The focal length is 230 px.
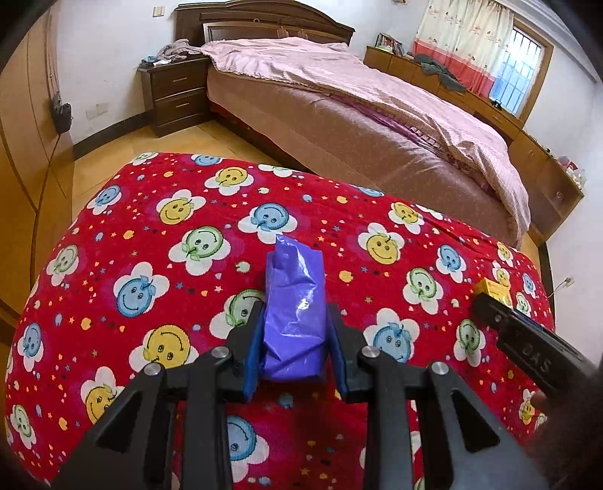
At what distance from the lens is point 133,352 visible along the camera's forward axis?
0.314ft

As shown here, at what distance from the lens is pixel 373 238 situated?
17.5cm

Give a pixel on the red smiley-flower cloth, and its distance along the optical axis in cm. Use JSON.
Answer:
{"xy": [150, 241], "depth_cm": 14.2}

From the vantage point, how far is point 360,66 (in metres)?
1.496

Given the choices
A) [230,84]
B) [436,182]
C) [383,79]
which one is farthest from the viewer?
[383,79]

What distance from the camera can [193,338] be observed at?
0.363 ft

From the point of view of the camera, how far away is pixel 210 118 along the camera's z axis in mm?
1405

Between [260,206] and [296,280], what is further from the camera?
[260,206]

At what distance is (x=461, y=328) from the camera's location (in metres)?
0.137

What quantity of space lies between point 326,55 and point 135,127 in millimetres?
1687

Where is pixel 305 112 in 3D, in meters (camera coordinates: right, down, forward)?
(0.027, -0.571, 0.847)

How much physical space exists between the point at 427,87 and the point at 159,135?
9.772 feet

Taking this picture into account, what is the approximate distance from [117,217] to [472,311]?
0.305m

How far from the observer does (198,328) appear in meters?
0.115

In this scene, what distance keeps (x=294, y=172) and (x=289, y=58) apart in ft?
4.744

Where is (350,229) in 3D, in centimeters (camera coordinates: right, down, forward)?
(4.0, -1.5, 17.7)

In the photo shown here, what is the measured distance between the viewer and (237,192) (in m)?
0.183

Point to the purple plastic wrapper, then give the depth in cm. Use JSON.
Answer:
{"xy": [293, 319], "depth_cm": 10.0}

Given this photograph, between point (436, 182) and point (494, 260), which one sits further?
point (436, 182)
